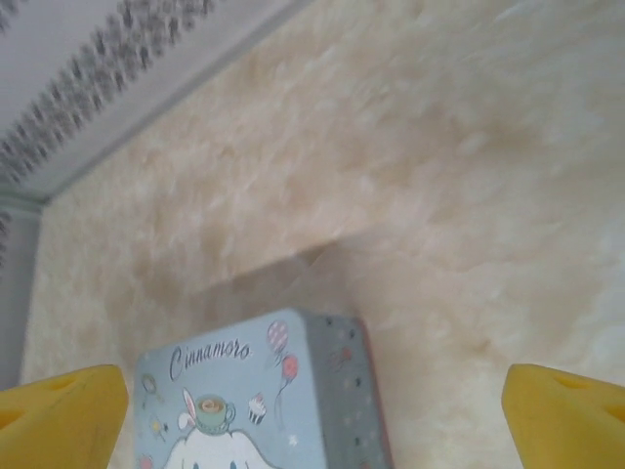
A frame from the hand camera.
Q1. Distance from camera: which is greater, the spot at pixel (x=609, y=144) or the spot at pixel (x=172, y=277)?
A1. The spot at pixel (x=172, y=277)

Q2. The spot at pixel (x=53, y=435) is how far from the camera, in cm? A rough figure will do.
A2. 7 centimetres

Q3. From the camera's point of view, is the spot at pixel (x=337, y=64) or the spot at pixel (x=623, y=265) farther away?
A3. The spot at pixel (x=337, y=64)

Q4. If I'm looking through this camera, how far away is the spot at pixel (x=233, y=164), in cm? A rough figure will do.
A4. 40 centimetres

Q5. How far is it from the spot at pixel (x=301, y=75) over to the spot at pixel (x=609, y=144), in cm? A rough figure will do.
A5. 26 centimetres

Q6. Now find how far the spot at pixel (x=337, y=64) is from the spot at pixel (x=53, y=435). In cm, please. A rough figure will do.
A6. 34 centimetres

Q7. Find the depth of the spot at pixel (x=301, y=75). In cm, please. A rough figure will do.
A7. 37 centimetres

